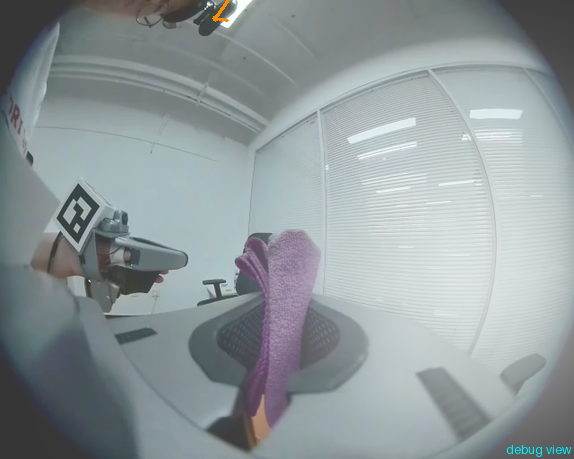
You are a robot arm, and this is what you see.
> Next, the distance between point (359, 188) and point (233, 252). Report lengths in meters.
1.75 meters.
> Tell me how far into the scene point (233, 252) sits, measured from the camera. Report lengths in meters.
1.88 meters.
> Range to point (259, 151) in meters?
1.89 meters.
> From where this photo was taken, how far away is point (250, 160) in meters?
2.00 meters.
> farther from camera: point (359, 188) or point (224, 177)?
Point (224, 177).
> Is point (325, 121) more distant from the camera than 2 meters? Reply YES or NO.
NO.
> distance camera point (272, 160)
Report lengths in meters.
1.63 meters.
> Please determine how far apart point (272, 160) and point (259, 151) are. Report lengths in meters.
0.47 meters.
